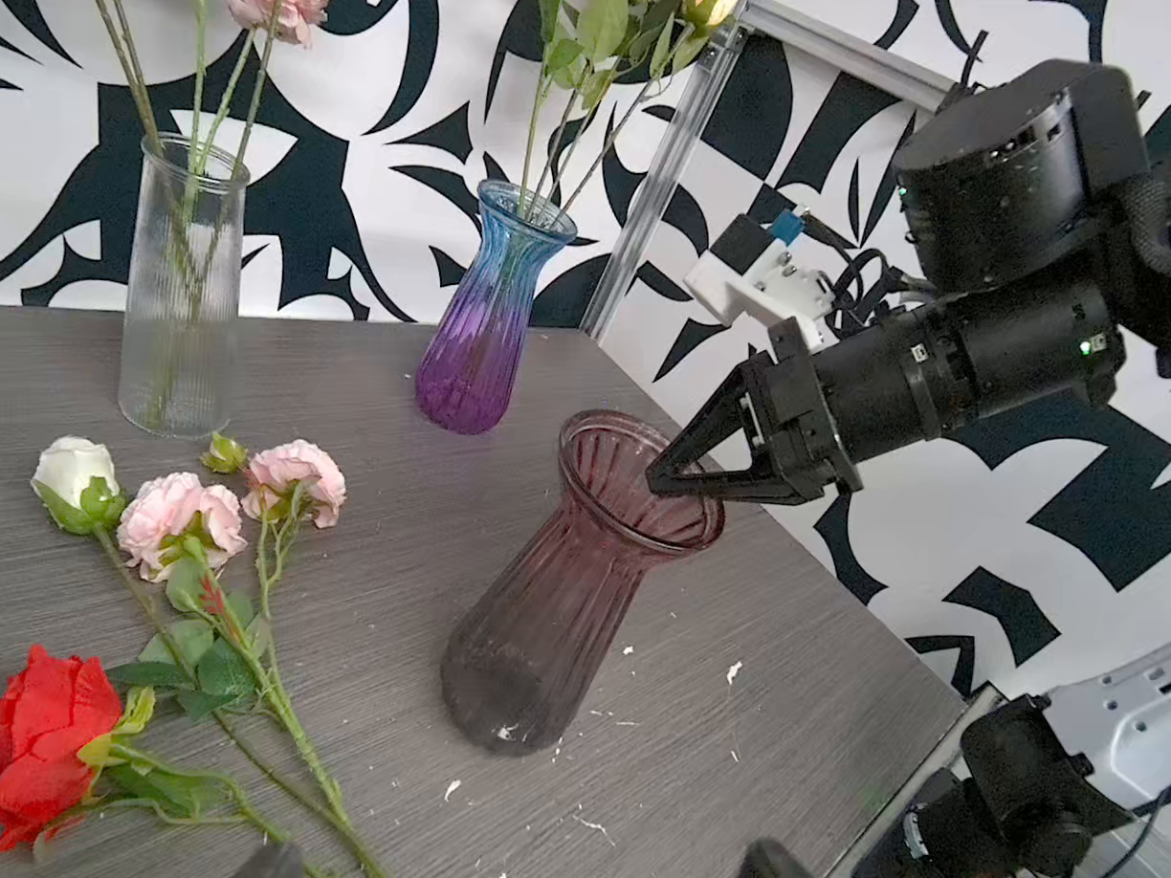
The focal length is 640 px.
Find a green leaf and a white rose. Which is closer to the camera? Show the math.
Green leaf: pixel (607, 12), depth ≈ 59.8 cm
White rose: pixel (72, 479), depth ≈ 41.7 cm
Comparison: 41.7 < 59.8
Closer to the camera: white rose
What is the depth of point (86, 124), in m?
0.554
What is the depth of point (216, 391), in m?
0.541
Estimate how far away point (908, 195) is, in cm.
26.6
